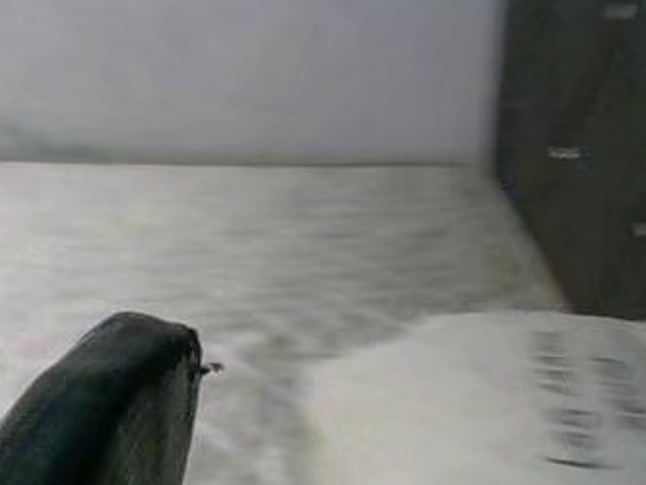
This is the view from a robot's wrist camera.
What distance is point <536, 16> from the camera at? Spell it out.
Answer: one hundred seven centimetres
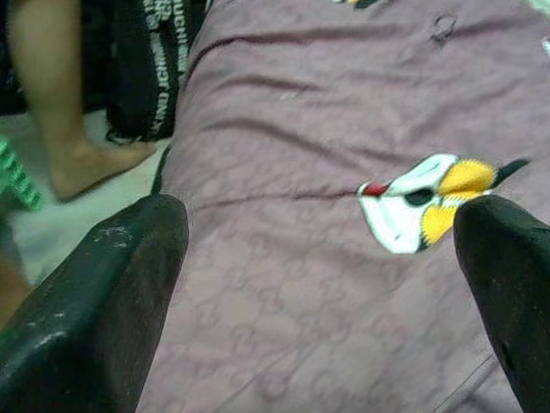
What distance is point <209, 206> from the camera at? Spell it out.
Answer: thirty centimetres
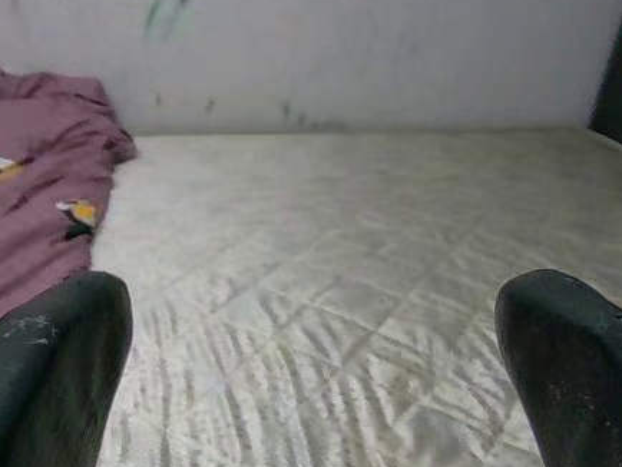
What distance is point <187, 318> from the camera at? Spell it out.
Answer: seventy-four centimetres
